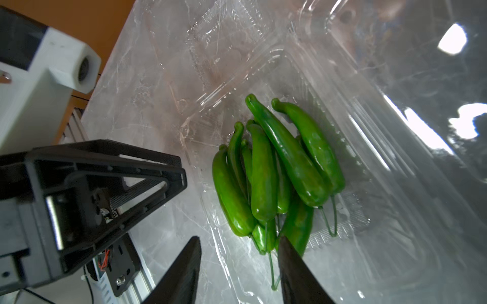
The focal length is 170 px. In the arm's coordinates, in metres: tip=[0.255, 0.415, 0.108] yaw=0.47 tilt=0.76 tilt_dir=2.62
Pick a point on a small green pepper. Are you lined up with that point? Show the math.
Small green pepper: pixel (237, 211)
Going straight down, the gripper lands at: (268, 224)
Offset right in the picture ≈ -0.022 m
Offset up in the picture ≈ 0.009 m
Picture right, in the arm's axes = (cos(yaw), sin(yaw)) = (cos(0.47), sin(0.47)) = (0.892, 0.453)
Picture up, in the arm's axes = (-sin(yaw), cos(yaw)) = (-0.453, 0.892)
Move = offset right × picture right + offset up × picture up = -0.022 × (0.892, 0.453) + 0.009 × (-0.453, 0.892) = (-0.024, -0.002) m
Target = tip + move = (0.255, 0.415) + (-0.024, -0.002) = (0.231, 0.413) m
Distance to move = √((-0.024)² + (-0.002)²) = 0.024 m
Lined up (within 0.02 m)? 0.024 ≥ 0.02, so no
